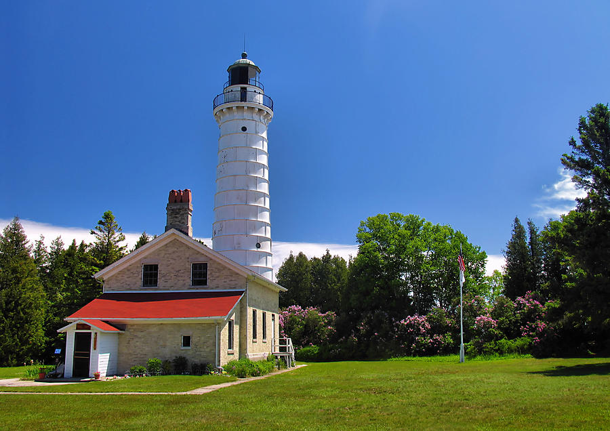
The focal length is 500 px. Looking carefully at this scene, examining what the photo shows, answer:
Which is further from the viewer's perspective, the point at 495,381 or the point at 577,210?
the point at 577,210

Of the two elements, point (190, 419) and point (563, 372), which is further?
point (563, 372)

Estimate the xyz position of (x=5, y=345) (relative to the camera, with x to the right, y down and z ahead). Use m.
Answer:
(-16.36, 7.09, 27.56)

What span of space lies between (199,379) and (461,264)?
16.5 meters

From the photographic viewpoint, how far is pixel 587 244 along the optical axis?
17609 mm

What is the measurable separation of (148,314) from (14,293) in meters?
13.2

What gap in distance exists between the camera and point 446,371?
19.8 m

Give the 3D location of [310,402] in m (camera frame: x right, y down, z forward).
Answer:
(0.13, 4.16, 11.24)

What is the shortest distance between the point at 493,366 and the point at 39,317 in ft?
81.9

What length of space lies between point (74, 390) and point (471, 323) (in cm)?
2525

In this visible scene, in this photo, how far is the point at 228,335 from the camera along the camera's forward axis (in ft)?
69.6

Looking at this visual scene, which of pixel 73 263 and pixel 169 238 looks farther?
pixel 73 263

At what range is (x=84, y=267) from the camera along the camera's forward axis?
34.2 meters

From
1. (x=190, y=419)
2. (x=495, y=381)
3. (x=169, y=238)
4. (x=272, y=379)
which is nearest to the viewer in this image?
(x=190, y=419)

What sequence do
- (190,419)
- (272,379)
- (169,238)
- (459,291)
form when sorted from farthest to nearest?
1. (459,291)
2. (169,238)
3. (272,379)
4. (190,419)

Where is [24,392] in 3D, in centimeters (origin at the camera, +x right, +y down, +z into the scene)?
(-800, 506, 1440)

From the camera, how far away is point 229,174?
35.0 meters

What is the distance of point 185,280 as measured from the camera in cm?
2275

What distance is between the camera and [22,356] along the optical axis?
28531mm

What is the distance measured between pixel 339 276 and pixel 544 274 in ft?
75.8

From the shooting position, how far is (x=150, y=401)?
11.8 m

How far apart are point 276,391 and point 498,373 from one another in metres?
8.88

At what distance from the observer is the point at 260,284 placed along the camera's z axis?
25219mm
